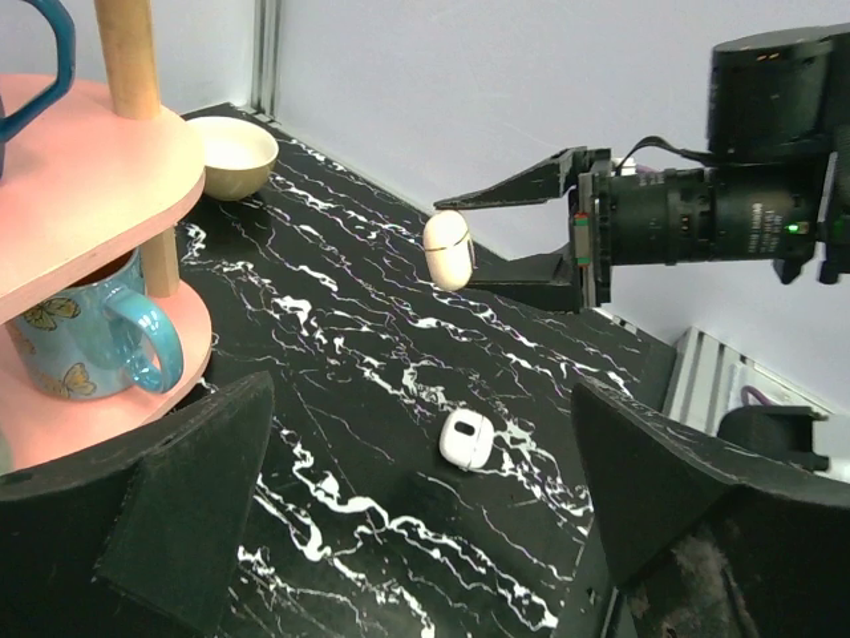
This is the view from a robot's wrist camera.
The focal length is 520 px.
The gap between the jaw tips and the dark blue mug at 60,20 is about 23 centimeters.
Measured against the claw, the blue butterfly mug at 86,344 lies left.
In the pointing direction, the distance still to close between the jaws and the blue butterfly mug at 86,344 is 12 centimeters.
